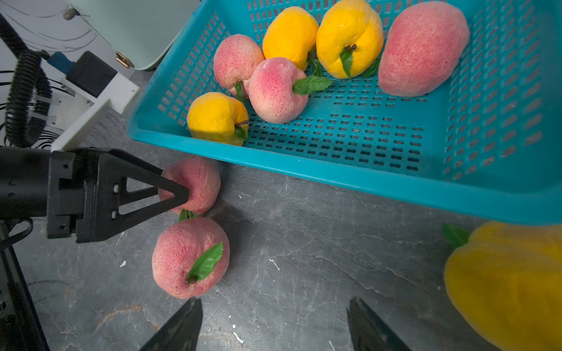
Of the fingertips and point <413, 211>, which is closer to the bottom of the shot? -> the fingertips
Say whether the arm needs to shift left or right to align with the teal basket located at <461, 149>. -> right
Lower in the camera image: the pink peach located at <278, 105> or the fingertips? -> the fingertips
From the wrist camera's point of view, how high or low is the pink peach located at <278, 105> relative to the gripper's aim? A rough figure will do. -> up by 2 in
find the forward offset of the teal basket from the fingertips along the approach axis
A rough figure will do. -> roughly 4 in
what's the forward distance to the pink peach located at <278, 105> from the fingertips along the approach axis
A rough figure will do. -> roughly 7 in
